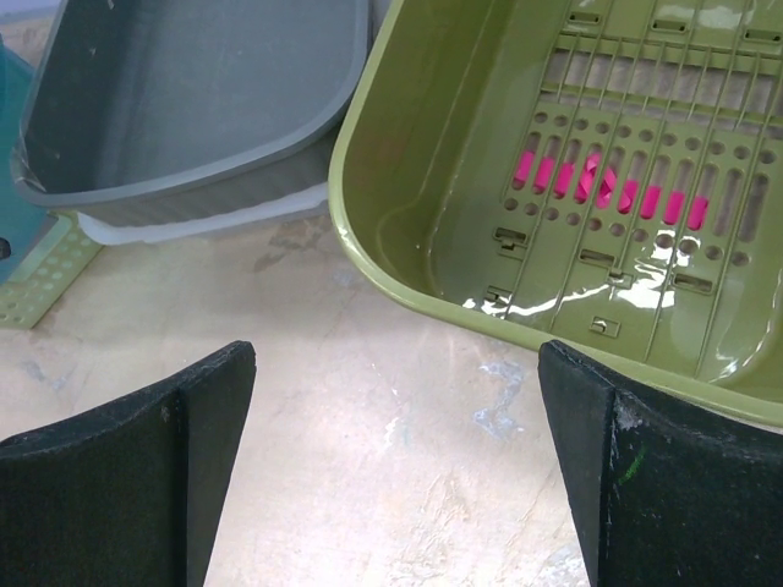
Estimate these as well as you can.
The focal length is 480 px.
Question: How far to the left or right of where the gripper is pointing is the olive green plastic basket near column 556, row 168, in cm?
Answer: right by 12.2

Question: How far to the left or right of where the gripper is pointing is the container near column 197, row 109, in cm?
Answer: left by 16.1

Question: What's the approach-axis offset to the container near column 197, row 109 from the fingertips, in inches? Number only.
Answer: 10.9

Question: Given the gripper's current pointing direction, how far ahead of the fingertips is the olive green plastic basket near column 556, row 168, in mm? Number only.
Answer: 227

